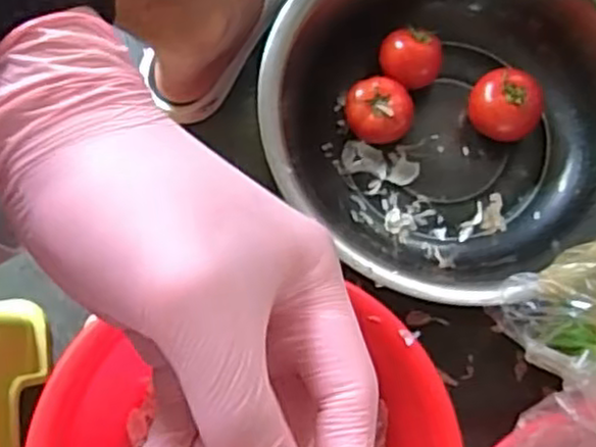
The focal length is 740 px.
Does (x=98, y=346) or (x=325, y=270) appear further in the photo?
(x=98, y=346)

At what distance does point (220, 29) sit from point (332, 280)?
51.5 cm

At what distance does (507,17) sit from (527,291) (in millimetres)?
328

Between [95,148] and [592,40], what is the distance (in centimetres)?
65.7

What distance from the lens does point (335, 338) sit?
0.214m

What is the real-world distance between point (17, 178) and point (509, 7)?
668mm

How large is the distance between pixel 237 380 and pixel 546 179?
650mm

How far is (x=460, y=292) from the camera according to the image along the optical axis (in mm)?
647

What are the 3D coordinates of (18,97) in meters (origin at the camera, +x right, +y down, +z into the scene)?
(-0.075, -0.034, 0.199)

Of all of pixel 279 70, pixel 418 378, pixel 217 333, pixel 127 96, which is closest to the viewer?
pixel 217 333

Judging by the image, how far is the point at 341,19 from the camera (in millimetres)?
799

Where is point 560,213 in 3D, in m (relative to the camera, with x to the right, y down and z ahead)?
(0.262, -0.010, 0.733)

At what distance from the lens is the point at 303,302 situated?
0.703ft

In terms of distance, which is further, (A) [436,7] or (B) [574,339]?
(A) [436,7]

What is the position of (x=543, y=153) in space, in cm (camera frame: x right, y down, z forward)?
(26.1, -7.4, 78.2)

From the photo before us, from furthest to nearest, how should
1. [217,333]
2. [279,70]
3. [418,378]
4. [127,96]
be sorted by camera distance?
1. [279,70]
2. [418,378]
3. [127,96]
4. [217,333]

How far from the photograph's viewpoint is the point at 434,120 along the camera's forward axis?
81.8 cm

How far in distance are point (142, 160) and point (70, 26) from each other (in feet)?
0.146

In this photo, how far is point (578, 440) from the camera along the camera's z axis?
58.7cm

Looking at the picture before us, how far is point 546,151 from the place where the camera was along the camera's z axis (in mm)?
782

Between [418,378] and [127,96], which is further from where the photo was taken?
[418,378]

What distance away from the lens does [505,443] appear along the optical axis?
0.592 meters

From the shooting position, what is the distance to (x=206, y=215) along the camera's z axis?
7.63 inches
